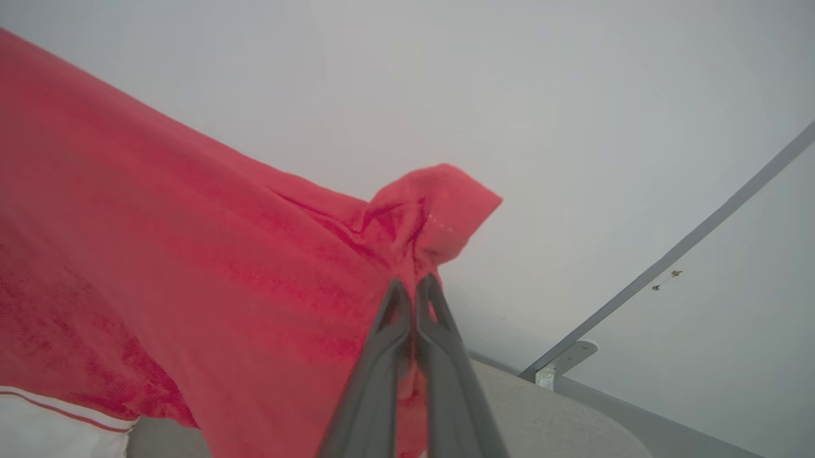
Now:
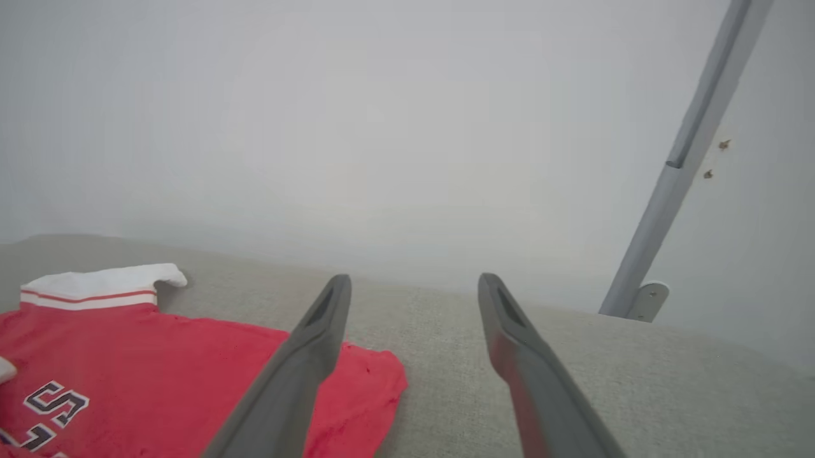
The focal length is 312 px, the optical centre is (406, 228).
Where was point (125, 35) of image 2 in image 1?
[130, 29]
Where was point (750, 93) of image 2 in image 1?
[713, 244]
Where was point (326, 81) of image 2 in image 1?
[346, 136]
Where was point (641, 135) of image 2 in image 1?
[614, 251]
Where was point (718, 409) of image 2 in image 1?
out of view
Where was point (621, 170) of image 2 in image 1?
[588, 270]
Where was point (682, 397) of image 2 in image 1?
out of view
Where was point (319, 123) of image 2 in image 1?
[331, 165]
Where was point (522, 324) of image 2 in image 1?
on the gripper
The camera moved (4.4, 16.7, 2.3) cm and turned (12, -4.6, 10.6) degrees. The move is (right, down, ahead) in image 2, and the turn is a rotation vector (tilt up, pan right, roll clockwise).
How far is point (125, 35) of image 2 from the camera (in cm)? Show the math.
Same point in image 1: (130, 29)
Lens distortion: too large to triangulate
Estimated depth: about 40.5 cm
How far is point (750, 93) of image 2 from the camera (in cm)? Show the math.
Same point in image 1: (713, 244)
Lens distortion: too large to triangulate
Estimated depth: about 31.5 cm
